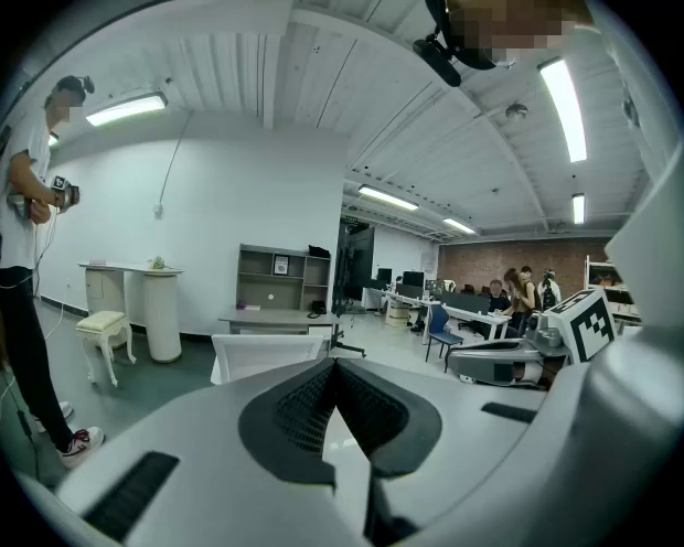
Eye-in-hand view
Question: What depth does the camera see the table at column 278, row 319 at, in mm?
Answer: About 1281 mm from the camera.

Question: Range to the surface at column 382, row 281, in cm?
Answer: I'd say 422.3 cm.

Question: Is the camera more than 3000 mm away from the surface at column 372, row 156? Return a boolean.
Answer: false

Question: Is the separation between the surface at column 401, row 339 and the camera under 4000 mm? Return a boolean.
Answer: true

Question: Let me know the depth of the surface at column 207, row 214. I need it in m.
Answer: Around 1.302 m.

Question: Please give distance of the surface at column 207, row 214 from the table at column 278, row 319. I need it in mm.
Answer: Approximately 1233 mm.

